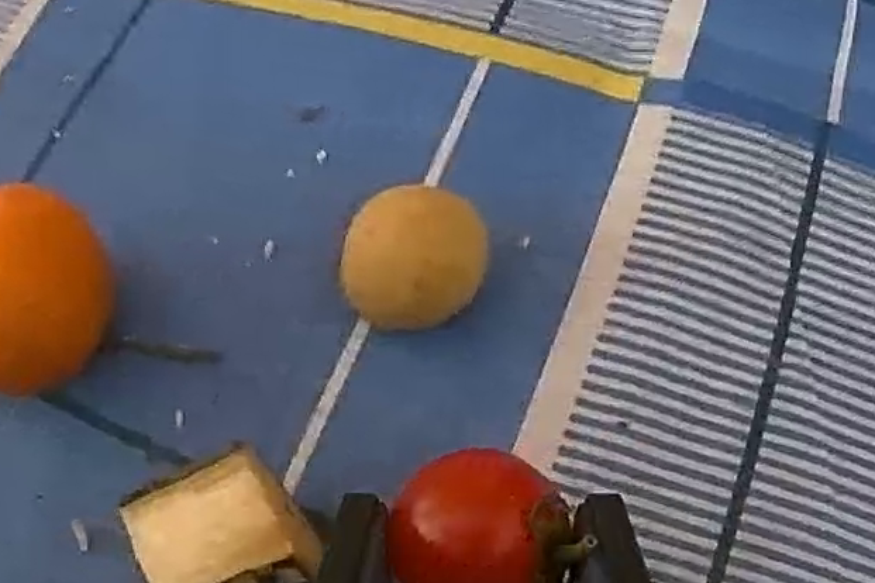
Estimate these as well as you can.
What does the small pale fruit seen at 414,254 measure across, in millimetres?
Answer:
26mm
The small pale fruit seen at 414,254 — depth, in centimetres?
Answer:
15.0cm
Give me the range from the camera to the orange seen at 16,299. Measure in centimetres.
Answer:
14.0cm
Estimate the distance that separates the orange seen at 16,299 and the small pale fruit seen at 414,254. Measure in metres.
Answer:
0.073m
